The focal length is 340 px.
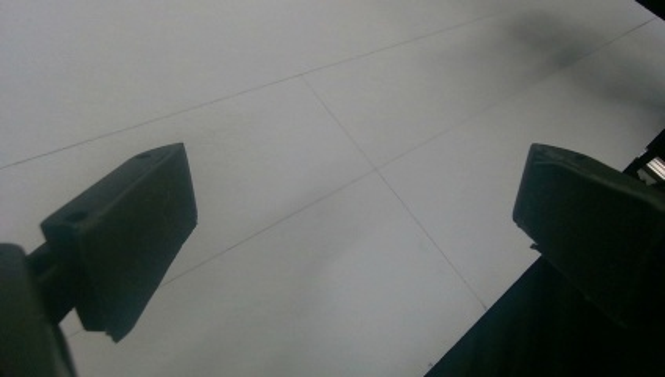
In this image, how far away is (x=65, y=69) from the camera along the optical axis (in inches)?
8.02

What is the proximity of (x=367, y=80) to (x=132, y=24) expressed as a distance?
17.2cm

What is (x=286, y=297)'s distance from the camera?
0.566 ft

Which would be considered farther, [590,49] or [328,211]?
[590,49]

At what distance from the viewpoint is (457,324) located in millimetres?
189

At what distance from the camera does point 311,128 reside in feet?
0.756

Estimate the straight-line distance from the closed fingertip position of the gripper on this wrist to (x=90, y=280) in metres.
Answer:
0.071

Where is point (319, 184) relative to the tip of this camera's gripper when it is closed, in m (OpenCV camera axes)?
(-0.013, 0.002, 0.103)

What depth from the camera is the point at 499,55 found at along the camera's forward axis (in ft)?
1.097

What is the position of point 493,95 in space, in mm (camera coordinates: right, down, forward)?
(142, -83, 300)

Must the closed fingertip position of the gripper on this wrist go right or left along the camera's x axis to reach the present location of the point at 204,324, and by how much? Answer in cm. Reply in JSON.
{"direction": "left", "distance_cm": 6.4}

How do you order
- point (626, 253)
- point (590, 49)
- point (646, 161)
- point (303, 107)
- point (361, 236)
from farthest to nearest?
point (590, 49) > point (646, 161) > point (303, 107) > point (361, 236) > point (626, 253)

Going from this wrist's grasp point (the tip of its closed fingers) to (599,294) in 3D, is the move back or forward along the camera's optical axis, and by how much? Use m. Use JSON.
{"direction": "back", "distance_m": 0.038}

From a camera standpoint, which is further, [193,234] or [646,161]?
[646,161]

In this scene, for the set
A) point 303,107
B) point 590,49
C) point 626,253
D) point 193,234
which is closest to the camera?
point 626,253

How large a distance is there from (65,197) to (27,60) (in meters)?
0.098

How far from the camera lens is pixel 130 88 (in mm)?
209

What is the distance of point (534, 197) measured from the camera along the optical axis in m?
0.085

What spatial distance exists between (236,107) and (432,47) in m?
0.194

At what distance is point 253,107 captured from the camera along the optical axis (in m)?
0.227

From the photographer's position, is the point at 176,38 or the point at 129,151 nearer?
the point at 129,151

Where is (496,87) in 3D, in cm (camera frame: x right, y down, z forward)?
(14.8, -9.2, 30.7)

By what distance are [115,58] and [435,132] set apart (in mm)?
225

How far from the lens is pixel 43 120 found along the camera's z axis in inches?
7.30

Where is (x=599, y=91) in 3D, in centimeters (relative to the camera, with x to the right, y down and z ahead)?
(27.7, -10.0, 34.9)

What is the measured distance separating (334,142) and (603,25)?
43.2cm
